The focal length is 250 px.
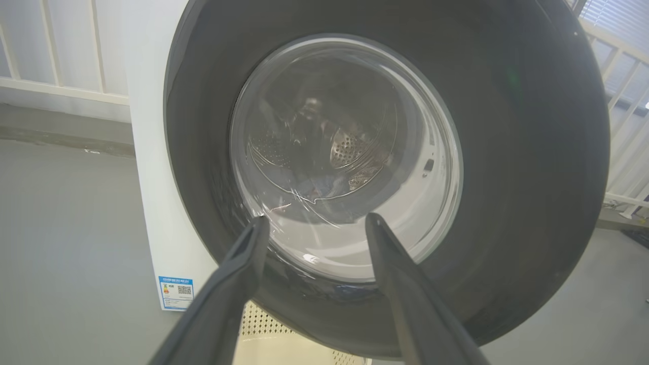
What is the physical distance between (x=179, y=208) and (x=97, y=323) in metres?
0.336

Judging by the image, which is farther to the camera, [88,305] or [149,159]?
[88,305]

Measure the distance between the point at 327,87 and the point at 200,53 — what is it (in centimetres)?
16.9

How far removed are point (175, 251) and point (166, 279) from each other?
0.081 metres

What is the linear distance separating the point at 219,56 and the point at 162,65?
3.12 inches

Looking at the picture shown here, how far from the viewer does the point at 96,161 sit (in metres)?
0.900

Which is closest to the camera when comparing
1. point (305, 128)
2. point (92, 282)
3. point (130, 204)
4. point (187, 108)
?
point (187, 108)

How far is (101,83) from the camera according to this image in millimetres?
930

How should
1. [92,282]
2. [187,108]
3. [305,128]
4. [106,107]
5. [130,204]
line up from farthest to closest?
[106,107] → [130,204] → [92,282] → [305,128] → [187,108]

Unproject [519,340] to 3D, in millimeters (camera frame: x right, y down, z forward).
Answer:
(529, 445, 651)

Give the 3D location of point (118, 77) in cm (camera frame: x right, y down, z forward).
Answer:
(-77.5, -37.6, 92.0)

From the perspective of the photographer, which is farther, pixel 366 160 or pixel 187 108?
pixel 366 160

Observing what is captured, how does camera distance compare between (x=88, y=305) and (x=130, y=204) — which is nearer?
(x=88, y=305)

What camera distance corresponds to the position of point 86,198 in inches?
29.55

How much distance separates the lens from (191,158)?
13.13 inches

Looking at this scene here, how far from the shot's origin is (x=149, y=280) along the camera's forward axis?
57.8 cm

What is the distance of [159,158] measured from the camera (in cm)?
36.1

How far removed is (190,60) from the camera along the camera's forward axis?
278 millimetres

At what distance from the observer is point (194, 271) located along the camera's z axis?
47.1 centimetres

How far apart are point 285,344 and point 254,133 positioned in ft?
1.478

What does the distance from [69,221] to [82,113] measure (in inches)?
23.40

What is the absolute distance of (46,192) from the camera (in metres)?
0.718

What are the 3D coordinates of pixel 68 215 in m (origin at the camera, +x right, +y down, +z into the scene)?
(-0.723, 0.111, 0.679)
